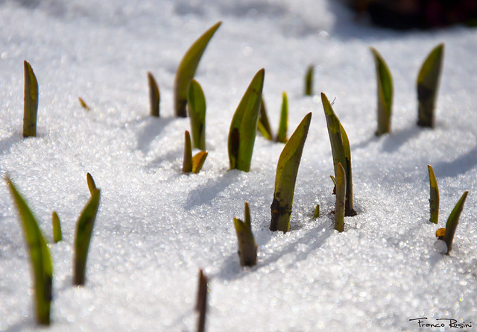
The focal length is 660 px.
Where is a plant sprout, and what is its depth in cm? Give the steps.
Pixel: (35, 257)
Endpoints: (7, 177), (48, 324)
Span in the image = √((48 − 7)² + (324 − 177)²) = 153 px
Physical span ≈ 6.5 cm
Depth = focal length × physical span ÷ span in the image = 660 × 6.5 ÷ 153 = 28.0 cm
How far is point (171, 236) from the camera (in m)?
0.354
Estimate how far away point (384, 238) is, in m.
0.365
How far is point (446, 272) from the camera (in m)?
0.347
